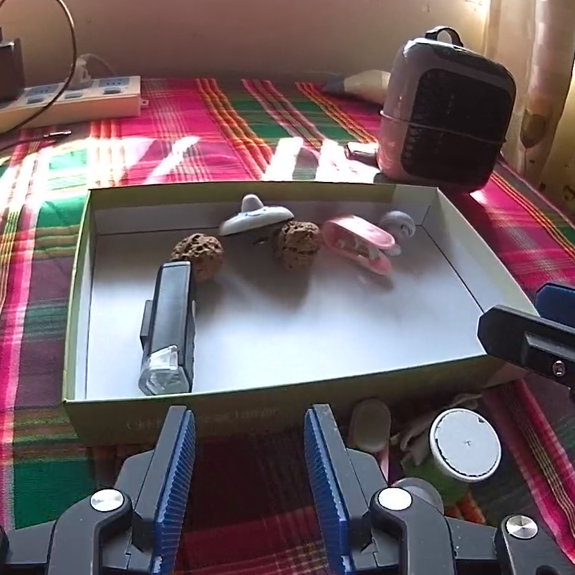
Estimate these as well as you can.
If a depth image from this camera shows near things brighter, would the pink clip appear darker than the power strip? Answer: No
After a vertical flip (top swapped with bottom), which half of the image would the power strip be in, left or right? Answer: Left
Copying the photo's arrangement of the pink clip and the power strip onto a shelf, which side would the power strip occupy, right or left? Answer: Left
